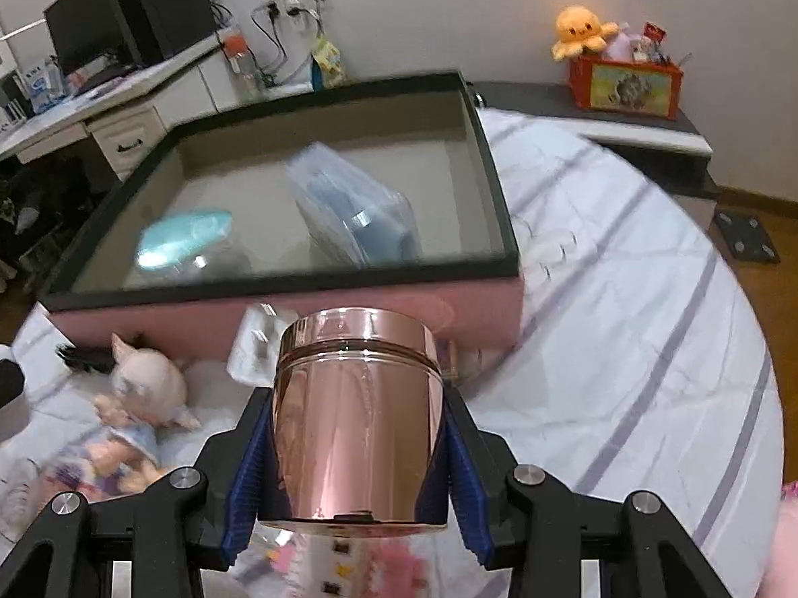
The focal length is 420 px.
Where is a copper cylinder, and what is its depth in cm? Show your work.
Location: (359, 388)
Edges: (273, 422), (438, 422)
Size in the image = 438 - 273 = 165 px
Physical size ~ 3.8 cm
Distance from the camera = focal length * physical size / size in the image = 420 * 3.8 / 165 = 9.7 cm
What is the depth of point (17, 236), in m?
1.327
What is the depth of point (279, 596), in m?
0.131
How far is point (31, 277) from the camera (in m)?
1.635
